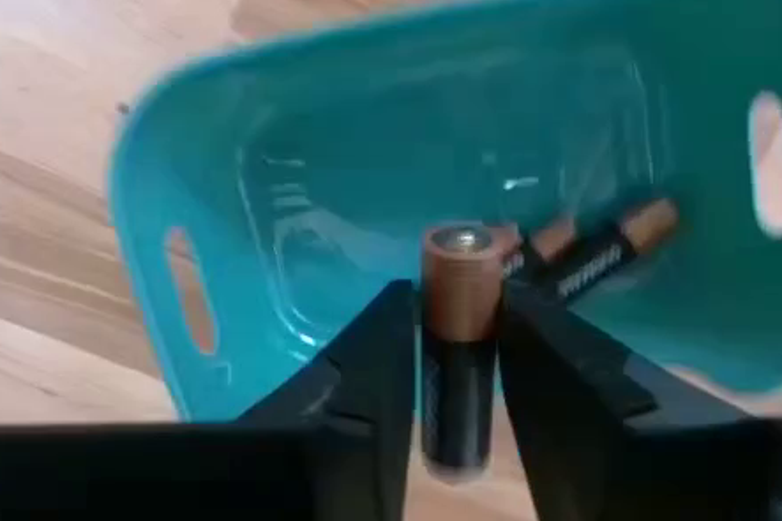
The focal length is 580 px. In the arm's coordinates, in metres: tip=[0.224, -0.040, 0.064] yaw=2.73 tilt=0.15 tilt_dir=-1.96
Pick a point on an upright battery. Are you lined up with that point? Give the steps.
Upright battery: pixel (454, 350)
Going straight down, the gripper lands at: (466, 304)
Offset right in the image ≈ -0.004 m
Offset up in the image ≈ -0.002 m
Image right, in the arm's axes = (cos(yaw), sin(yaw)) = (cos(2.73), sin(2.73)) = (-0.916, 0.400)
Image up, in the arm's axes = (-sin(yaw), cos(yaw)) = (-0.400, -0.916)
Move = offset right × image right + offset up × image up = -0.004 × (-0.916, 0.400) + (-0.002) × (-0.400, -0.916) = (0.004, 0.000) m
Goal = tip + move = (0.224, -0.040) + (0.004, 0.000) = (0.228, -0.040) m
Distance to move = √(0.004² + 0.000²) = 0.004 m
Lined up (within 0.02 m)? 0.004 < 0.02, so yes
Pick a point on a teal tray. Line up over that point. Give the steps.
Teal tray: pixel (290, 117)
Going straight down, the gripper lands at: (466, 304)
Offset right in the image ≈ -0.047 m
Offset up in the image ≈ 0.031 m
Image right, in the arm's axes = (cos(yaw), sin(yaw)) = (cos(2.73), sin(2.73)) = (-0.916, 0.400)
Image up, in the arm's axes = (-sin(yaw), cos(yaw)) = (-0.400, -0.916)
Move = offset right × image right + offset up × image up = -0.047 × (-0.916, 0.400) + 0.031 × (-0.400, -0.916) = (0.031, -0.047) m
Goal = tip + move = (0.224, -0.040) + (0.031, -0.047) = (0.255, -0.087) m
Distance to move = √(0.031² + (-0.047)²) = 0.056 m
Lined up already (within 0.02 m)? 0.056 ≥ 0.02, so no
